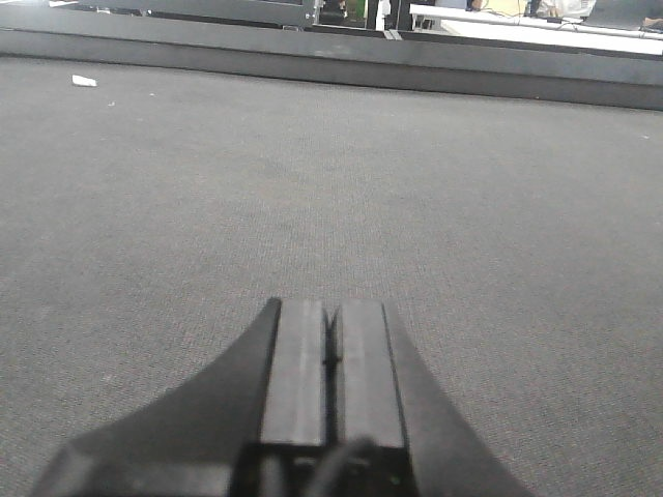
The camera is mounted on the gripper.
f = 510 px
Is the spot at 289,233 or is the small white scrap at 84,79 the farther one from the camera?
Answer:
The small white scrap at 84,79
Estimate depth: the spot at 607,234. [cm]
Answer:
46.3 centimetres
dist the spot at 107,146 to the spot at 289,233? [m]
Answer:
0.256 metres
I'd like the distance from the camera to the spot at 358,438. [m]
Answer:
0.075 metres
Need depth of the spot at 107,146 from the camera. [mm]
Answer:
545 millimetres
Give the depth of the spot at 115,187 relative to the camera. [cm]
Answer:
46.2 centimetres
